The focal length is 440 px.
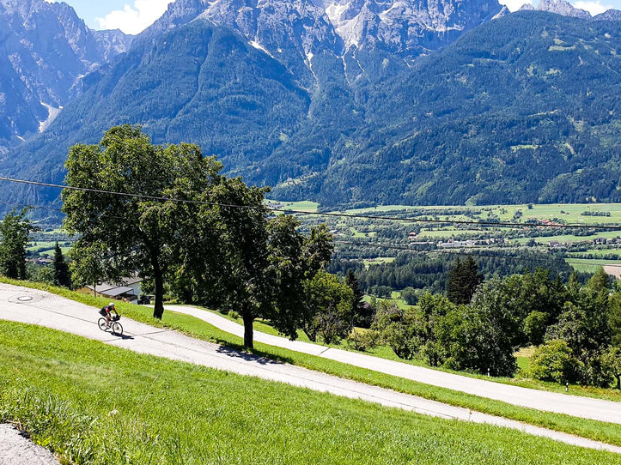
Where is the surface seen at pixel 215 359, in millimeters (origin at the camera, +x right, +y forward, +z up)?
(-5164, 24355, -6994)

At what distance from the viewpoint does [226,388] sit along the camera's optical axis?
15.8m

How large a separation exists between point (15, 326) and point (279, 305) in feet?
44.3

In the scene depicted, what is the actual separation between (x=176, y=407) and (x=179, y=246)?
2058cm

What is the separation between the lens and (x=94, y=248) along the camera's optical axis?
106 ft

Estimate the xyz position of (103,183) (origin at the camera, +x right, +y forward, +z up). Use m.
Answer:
(-14.10, 31.23, 3.32)

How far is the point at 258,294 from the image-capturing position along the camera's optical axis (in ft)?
89.0

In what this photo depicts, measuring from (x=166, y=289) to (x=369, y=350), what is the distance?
29.2 meters

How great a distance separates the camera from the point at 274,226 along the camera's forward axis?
2792 cm

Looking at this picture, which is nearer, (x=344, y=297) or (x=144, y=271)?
(x=144, y=271)

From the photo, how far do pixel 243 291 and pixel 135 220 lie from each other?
34.1 ft

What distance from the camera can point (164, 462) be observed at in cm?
539

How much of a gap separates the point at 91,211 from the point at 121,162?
13.5 ft

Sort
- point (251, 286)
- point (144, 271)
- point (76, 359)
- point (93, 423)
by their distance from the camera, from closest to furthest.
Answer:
1. point (93, 423)
2. point (76, 359)
3. point (251, 286)
4. point (144, 271)

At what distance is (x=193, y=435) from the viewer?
8306mm

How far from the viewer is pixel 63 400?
816 cm

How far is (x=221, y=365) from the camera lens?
23.4 metres

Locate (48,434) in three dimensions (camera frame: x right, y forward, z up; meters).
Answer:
(-3.26, 5.66, -2.53)

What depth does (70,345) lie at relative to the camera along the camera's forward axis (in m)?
19.4

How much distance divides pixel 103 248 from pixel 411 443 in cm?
2793

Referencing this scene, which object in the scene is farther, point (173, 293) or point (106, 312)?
point (173, 293)

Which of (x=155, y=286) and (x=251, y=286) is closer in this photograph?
(x=251, y=286)

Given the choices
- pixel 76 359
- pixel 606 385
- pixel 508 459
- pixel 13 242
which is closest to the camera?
pixel 508 459
